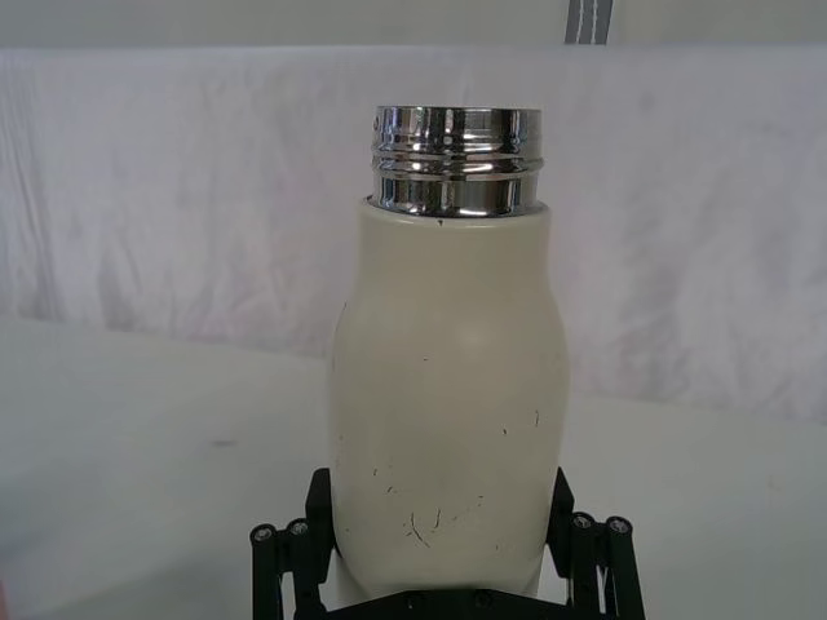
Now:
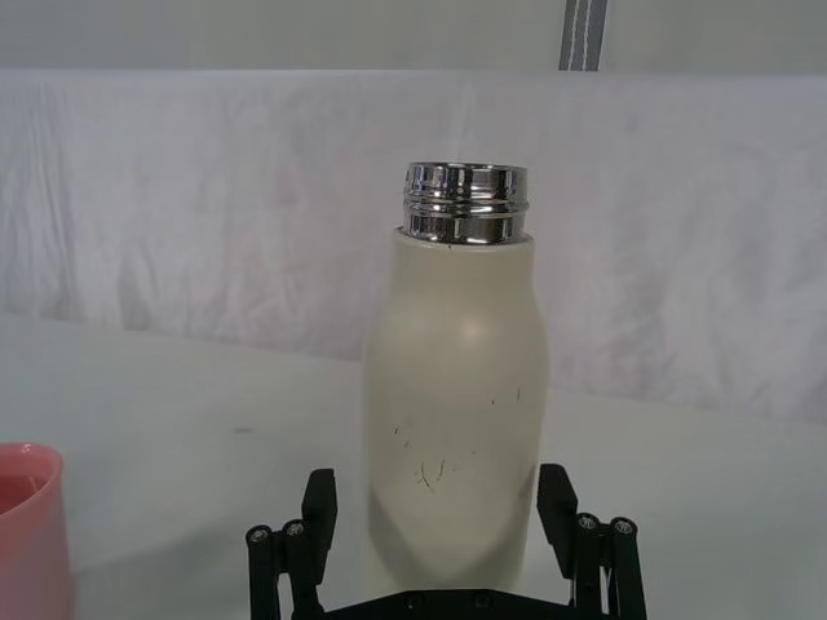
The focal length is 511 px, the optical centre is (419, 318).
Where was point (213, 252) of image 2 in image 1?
[197, 245]
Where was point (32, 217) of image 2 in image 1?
[5, 210]
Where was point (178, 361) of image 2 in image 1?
[160, 362]
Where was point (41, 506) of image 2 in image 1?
out of view
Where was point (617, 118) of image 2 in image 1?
[628, 96]
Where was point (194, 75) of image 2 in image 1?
[171, 55]
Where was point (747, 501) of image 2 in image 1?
[775, 520]
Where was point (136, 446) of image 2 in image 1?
[107, 460]
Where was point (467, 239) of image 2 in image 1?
moved
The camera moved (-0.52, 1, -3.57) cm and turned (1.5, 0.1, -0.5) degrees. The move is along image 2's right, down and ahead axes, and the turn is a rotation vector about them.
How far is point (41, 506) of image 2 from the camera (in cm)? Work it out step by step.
Match in image 1: out of view, so can't triangulate
Depth ≈ 22.2 cm
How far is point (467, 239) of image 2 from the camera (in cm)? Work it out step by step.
Match in image 1: it moved, so can't triangulate
Depth ≈ 15.3 cm
